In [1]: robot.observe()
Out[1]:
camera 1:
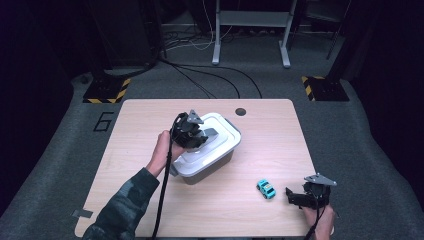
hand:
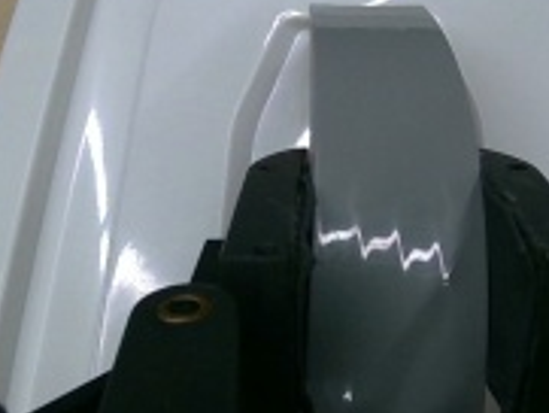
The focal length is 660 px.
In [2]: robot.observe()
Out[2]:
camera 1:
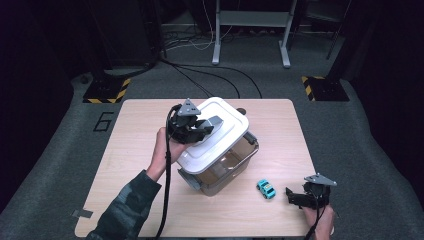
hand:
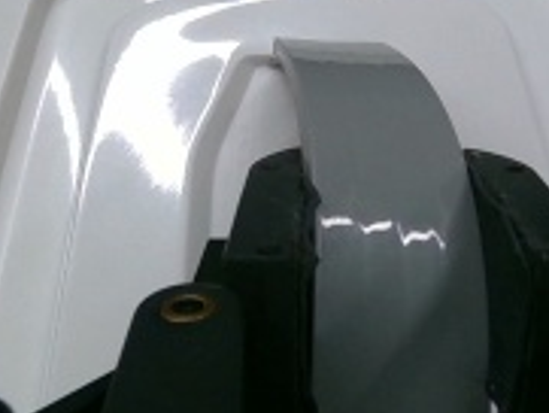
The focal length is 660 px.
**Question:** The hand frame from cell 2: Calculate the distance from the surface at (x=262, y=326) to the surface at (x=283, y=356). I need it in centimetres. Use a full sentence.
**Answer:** The actual distance between the surface at (x=262, y=326) and the surface at (x=283, y=356) is close to 0.5 centimeters.

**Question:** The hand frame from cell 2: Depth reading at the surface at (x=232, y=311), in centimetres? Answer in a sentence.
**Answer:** The distance from the camera to the surface at (x=232, y=311) comes out to 7.3 centimeters.

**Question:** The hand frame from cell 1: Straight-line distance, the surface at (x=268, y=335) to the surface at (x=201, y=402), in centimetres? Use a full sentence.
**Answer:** The real-world distance between the surface at (x=268, y=335) and the surface at (x=201, y=402) is approximately 2.1 centimeters.

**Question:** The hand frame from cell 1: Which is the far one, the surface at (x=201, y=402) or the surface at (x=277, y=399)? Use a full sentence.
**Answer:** Of the two, the surface at (x=201, y=402) and the surface at (x=277, y=399), the farther is the surface at (x=277, y=399).

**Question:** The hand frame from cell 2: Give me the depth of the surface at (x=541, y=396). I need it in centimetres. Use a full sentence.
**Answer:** The surface at (x=541, y=396) lies at roughly 7.9 centimeters from the camera.

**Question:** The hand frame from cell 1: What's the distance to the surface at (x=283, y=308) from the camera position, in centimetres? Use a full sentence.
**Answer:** Along the camera's viewing axis, the surface at (x=283, y=308) is 7.9 centimeters out.

